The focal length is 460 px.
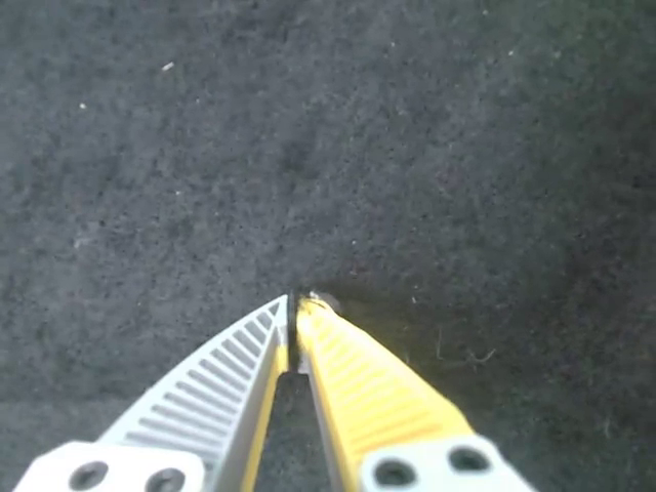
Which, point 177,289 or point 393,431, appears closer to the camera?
point 393,431

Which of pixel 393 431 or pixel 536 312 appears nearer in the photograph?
pixel 393 431

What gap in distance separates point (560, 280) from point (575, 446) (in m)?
0.046

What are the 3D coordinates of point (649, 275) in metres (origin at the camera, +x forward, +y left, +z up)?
(0.120, -0.085, -0.009)

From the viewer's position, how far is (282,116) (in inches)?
4.64

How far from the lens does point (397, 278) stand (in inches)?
4.82

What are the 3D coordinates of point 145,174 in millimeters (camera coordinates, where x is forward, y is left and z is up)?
(123, 45, 17)

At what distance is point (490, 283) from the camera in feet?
0.400

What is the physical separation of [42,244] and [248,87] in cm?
7.0

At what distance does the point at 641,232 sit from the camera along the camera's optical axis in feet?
0.387

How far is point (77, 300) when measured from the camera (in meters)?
0.129

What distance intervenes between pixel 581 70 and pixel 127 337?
13.6 centimetres

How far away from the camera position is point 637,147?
11.5cm

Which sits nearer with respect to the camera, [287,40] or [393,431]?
[393,431]

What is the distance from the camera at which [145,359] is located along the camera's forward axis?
0.131 m

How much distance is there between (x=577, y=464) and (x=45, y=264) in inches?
6.09

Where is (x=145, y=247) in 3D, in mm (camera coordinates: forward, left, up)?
(126, 46, -2)

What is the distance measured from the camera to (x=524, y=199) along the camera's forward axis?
118 mm

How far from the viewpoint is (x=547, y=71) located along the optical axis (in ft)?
0.370

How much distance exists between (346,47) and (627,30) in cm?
6.7

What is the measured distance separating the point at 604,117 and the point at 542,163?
0.058 feet
